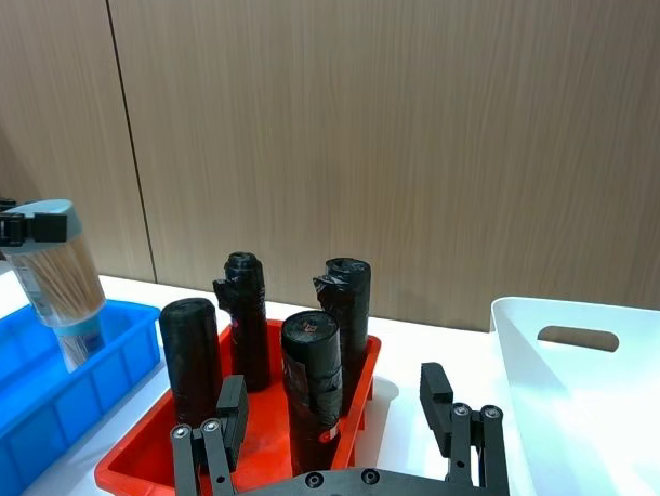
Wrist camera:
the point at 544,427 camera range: 44 centimeters
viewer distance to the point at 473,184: 54 centimeters
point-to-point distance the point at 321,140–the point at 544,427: 43 centimeters
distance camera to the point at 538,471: 39 centimeters
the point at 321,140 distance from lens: 58 centimeters
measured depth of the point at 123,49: 62 centimeters
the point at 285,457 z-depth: 40 centimeters
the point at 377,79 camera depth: 53 centimeters
